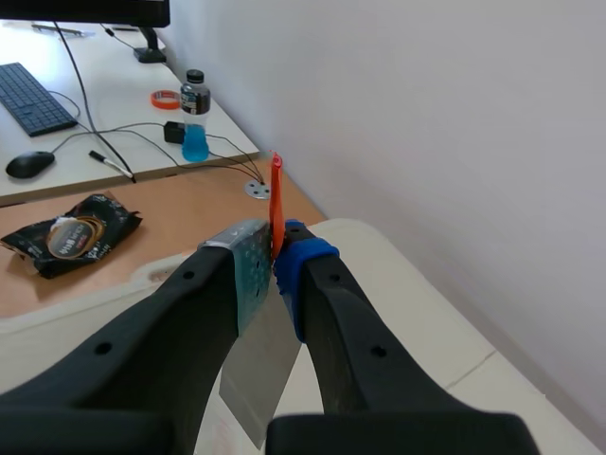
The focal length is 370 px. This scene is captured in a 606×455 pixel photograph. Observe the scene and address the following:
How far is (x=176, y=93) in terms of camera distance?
3.925 feet

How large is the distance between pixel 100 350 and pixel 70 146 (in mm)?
1021

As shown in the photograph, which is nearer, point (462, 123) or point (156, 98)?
point (462, 123)

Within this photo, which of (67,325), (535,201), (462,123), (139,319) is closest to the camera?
(139,319)

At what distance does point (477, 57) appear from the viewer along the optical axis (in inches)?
19.79

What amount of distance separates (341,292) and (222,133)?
106.5 centimetres

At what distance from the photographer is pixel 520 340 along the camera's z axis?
0.567m

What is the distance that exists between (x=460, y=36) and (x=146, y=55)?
3.973 feet

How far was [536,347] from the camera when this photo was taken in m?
0.548

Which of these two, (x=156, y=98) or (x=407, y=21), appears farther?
(x=156, y=98)

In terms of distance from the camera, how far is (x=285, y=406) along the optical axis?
352mm

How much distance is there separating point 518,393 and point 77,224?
30.04 inches

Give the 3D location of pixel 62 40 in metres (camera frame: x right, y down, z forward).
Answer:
(-0.890, -0.668, 1.319)

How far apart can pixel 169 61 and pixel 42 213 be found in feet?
3.102

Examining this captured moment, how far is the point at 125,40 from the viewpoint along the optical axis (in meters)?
1.434

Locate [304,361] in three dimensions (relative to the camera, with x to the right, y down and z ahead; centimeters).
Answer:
(-0.4, 14.3, 38.8)

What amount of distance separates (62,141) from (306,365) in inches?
34.38

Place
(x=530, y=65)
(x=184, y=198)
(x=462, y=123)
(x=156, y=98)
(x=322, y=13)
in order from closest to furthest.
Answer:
(x=530, y=65) → (x=462, y=123) → (x=322, y=13) → (x=184, y=198) → (x=156, y=98)

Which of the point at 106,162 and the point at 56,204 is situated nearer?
the point at 56,204

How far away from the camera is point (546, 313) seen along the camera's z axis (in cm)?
52.1

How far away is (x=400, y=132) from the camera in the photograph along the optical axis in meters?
0.648

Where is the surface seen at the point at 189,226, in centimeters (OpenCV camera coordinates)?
(-25.6, 0.2, 80.1)

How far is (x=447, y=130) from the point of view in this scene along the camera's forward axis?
1.873 ft
